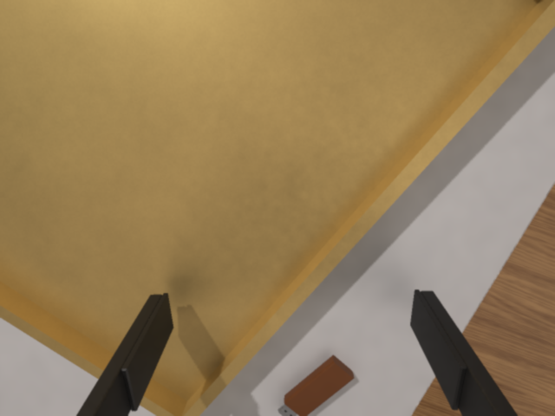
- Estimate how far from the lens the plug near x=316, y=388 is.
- 16.3cm
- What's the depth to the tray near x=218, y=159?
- 13.9cm
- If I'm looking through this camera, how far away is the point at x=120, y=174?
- 14.3cm
